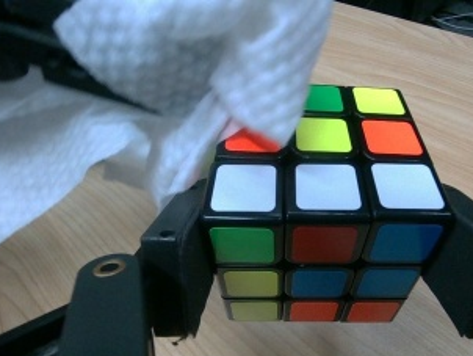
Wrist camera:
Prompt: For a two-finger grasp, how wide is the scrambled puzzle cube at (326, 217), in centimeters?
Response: 5.4

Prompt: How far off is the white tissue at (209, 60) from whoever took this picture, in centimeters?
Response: 7.3

